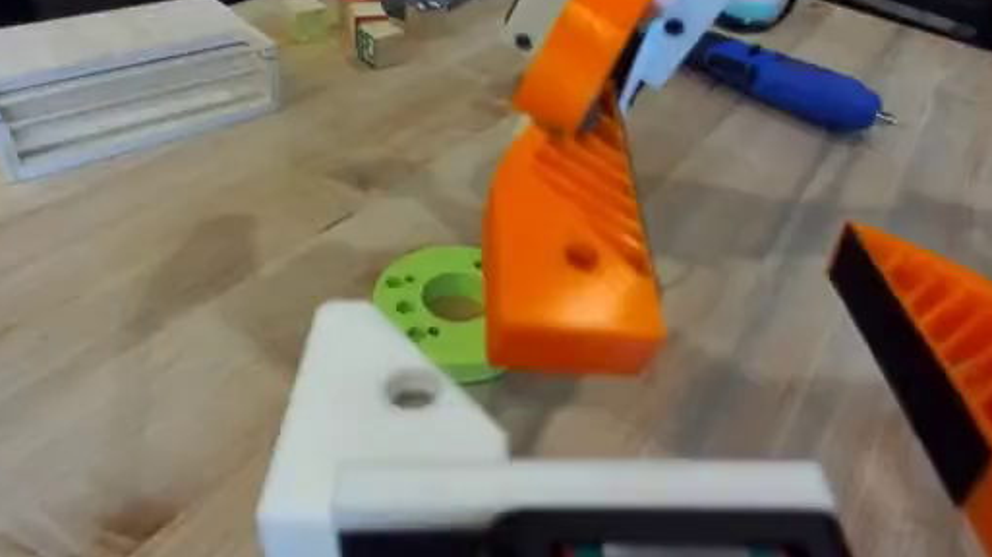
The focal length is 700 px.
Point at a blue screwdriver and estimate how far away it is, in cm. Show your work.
Position in the image: (803, 87)
Endpoints: (785, 110), (801, 63)
Apparent span = √((801 - 785)² + (110 - 63)²) = 50 px
Real span ≈ 4.2 cm
Depth = focal length × real span / apparent span = 700 × 4.2 / 50 = 58.8 cm
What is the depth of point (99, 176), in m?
0.451
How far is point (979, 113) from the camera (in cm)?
68.0
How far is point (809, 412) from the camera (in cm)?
36.2
